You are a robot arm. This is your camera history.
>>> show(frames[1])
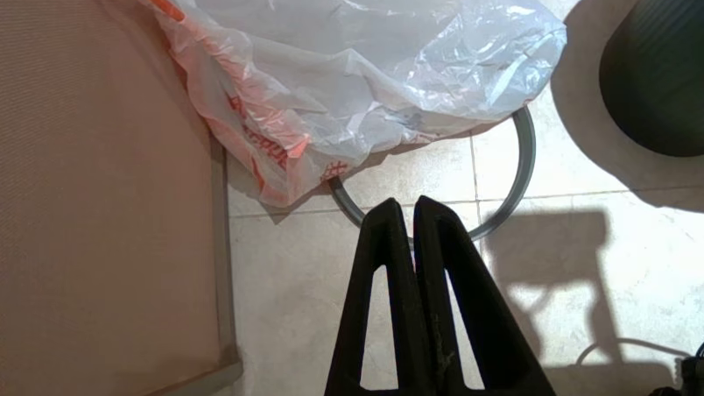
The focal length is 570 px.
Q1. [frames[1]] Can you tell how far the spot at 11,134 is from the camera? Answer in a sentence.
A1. The depth of the spot at 11,134 is 12.5 inches.

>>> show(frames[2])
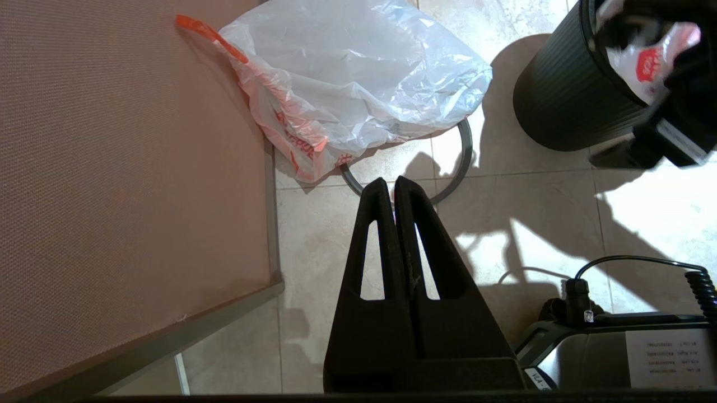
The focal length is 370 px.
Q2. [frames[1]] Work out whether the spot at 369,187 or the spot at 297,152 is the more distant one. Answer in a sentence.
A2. As for the spot at 369,187 and the spot at 297,152, the farther away is the spot at 369,187.

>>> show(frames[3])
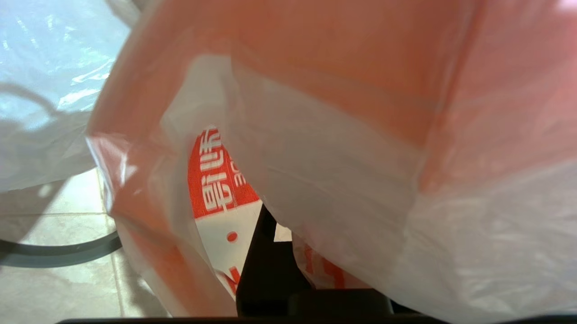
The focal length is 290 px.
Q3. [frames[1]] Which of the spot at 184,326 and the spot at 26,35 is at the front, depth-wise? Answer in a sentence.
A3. Between the spot at 184,326 and the spot at 26,35, the one more in the foreground is the spot at 26,35.

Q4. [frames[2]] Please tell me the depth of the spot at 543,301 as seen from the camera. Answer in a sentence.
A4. The spot at 543,301 has a depth from the camera of 25.8 inches.

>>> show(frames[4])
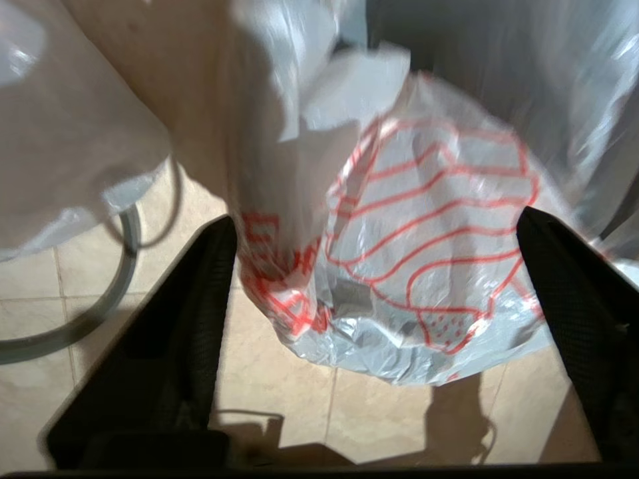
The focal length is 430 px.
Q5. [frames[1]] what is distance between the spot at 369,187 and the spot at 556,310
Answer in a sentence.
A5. The Euclidean distance from the spot at 369,187 to the spot at 556,310 measures 10.4 inches.

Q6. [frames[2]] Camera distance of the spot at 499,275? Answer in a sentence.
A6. Along the camera's viewing axis, the spot at 499,275 is 26.0 inches out.

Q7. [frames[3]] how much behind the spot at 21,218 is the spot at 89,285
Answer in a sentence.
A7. The extra depth of the spot at 89,285 over the spot at 21,218 is 2.0 inches.

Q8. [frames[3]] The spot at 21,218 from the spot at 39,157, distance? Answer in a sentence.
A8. The actual distance between the spot at 21,218 and the spot at 39,157 is close to 6.5 inches.

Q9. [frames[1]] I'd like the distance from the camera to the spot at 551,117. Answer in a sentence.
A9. Measured from the camera, the spot at 551,117 is 28.0 inches away.

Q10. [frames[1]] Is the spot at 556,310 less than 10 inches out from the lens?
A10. no

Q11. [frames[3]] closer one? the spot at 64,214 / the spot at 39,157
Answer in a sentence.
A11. Comparing the spot at 64,214 with the spot at 39,157, the nearer to the camera is the spot at 39,157.

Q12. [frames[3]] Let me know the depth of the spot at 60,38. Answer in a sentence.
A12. Relative to the camera, the spot at 60,38 sits at a depth of 8.0 inches.

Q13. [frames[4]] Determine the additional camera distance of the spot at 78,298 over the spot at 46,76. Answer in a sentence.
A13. From the camera, the spot at 78,298 is more distant than the spot at 46,76 by 5.8 inches.

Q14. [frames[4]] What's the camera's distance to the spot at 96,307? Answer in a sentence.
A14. Seen from the camera, the spot at 96,307 lies at a depth of 18.0 inches.

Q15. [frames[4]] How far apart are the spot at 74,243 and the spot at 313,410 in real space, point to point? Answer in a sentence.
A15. The 3D distance between the spot at 74,243 and the spot at 313,410 comes to 14.9 inches.

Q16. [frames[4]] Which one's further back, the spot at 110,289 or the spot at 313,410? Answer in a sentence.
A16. Of the spot at 110,289 and the spot at 313,410, the one farther from the camera is the spot at 313,410.

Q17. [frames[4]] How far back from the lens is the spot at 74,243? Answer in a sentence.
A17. The spot at 74,243 has a depth from the camera of 16.9 inches.

